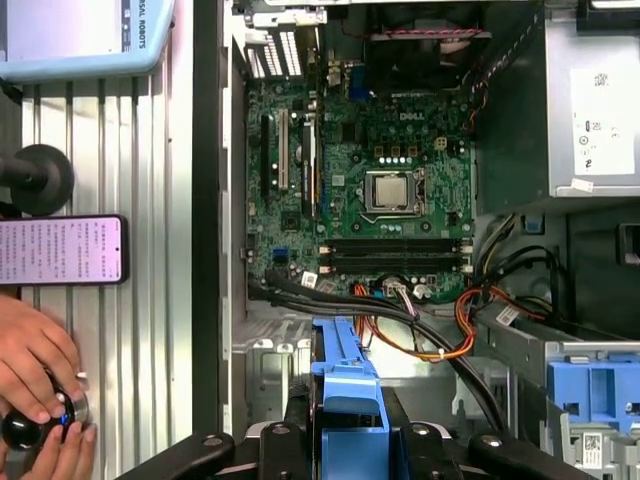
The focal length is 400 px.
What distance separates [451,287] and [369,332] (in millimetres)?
102

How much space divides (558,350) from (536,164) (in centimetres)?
14.0

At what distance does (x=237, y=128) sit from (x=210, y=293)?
19.8 centimetres

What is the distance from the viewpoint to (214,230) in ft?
0.91

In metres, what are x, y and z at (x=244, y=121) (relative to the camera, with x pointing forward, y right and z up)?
(0.435, -0.084, 0.136)

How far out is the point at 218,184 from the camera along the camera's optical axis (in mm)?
279

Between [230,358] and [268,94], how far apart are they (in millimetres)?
292

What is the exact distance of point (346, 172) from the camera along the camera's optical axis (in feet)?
1.42

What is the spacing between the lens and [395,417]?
0.12 metres

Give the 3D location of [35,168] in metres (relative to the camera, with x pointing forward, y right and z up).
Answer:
(0.435, -0.317, 0.085)

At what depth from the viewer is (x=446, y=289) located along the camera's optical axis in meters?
0.42

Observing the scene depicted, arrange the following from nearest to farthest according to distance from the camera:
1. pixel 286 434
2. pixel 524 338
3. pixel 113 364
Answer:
pixel 286 434
pixel 524 338
pixel 113 364

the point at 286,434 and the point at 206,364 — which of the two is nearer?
the point at 286,434

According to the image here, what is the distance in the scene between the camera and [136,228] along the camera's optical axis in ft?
1.50

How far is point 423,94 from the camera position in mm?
429

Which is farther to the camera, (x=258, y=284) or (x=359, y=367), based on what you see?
(x=258, y=284)

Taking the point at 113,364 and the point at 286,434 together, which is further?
the point at 113,364

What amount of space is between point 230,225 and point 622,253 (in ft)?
0.93

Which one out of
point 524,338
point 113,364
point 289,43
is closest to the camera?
point 524,338

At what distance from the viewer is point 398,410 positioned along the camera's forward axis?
4.97 inches

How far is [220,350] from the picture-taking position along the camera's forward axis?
278 millimetres

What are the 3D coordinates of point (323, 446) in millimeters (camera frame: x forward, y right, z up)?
(115, 1, -59)

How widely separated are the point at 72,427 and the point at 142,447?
7.8 cm
